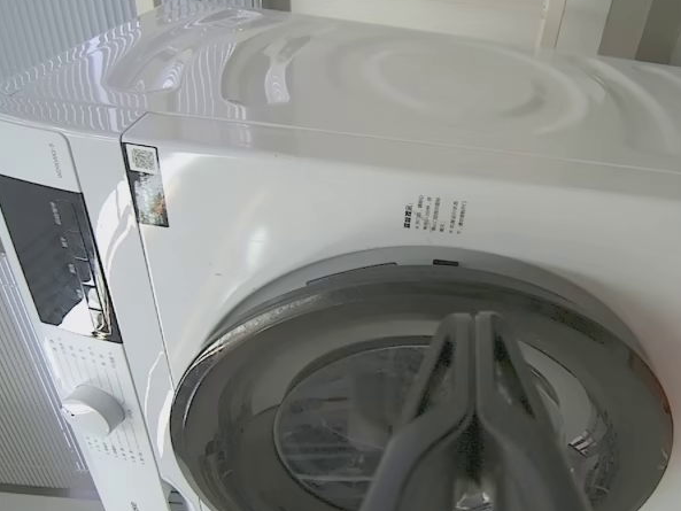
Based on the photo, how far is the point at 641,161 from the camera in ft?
1.569

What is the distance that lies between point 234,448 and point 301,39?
20.86 inches

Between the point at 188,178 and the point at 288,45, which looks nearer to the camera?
the point at 188,178

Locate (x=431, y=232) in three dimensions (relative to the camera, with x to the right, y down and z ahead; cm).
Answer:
(7.4, -1.9, 46.4)

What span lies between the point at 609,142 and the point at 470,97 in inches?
6.80

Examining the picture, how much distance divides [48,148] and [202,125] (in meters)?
0.114

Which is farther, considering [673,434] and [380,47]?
[380,47]

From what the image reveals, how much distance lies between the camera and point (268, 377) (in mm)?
528

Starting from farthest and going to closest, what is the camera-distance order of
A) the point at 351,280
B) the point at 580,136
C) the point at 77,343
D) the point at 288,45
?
the point at 288,45
the point at 77,343
the point at 580,136
the point at 351,280

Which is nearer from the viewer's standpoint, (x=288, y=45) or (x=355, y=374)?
(x=355, y=374)

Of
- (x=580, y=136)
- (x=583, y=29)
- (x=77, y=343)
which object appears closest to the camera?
(x=580, y=136)

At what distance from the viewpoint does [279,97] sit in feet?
1.864

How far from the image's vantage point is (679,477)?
1.858 ft

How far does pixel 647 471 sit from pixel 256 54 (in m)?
0.638

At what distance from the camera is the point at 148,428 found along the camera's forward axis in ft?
2.114

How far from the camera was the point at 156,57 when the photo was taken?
0.653 meters

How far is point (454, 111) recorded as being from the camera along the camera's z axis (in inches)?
22.26

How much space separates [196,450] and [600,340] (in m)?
0.388

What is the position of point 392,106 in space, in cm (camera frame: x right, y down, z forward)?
(5.1, -14.8, 56.9)

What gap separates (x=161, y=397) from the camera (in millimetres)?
611

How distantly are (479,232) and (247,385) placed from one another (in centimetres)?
25.2

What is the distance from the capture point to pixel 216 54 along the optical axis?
0.688m

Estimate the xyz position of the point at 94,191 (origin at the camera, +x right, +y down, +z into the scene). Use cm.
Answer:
(-19.3, -5.0, 49.6)
